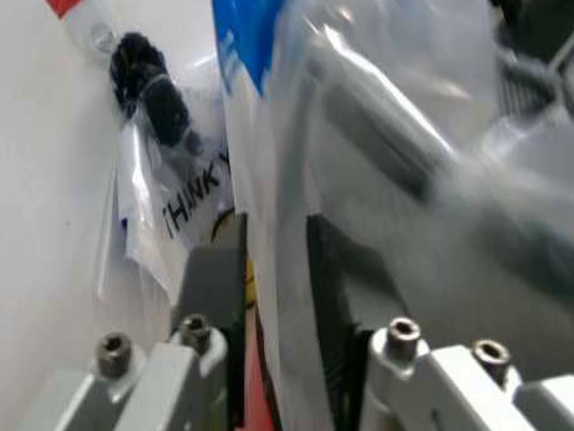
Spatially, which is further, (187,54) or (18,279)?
(187,54)

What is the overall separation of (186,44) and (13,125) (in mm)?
200

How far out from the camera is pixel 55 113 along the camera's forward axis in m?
0.376

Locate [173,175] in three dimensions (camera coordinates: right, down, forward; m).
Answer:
(-0.117, -0.031, 0.411)

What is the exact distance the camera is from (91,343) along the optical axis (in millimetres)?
361

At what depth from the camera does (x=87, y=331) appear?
36.1cm

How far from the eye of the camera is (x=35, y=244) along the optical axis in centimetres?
34.7

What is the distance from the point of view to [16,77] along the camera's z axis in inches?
14.19

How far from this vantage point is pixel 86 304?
364mm

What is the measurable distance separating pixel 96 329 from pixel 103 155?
0.132m

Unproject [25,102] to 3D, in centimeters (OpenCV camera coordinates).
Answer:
(-24.7, -8.0, 36.1)

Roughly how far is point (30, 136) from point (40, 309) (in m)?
0.122

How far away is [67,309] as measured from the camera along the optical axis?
0.354 meters

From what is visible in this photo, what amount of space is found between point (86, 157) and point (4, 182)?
7.5cm

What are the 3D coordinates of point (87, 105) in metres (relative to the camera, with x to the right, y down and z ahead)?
(-0.202, -0.084, 0.395)

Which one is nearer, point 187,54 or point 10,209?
point 10,209

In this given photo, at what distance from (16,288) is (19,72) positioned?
153mm

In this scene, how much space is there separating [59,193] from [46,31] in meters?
0.124

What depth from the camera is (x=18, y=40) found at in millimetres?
367

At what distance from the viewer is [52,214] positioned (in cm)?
36.0
